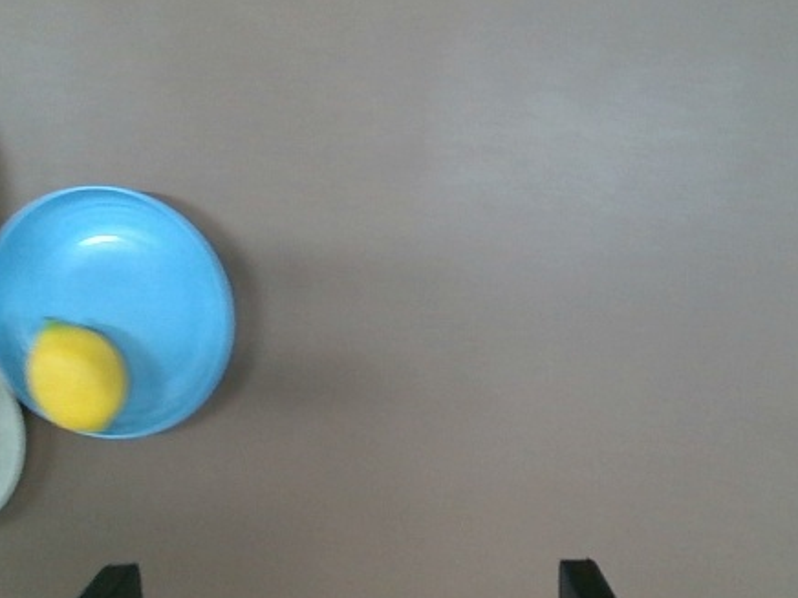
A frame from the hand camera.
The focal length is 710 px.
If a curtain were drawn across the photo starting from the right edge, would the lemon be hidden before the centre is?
No.
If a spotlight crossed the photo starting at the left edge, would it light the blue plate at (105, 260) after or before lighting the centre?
Before.
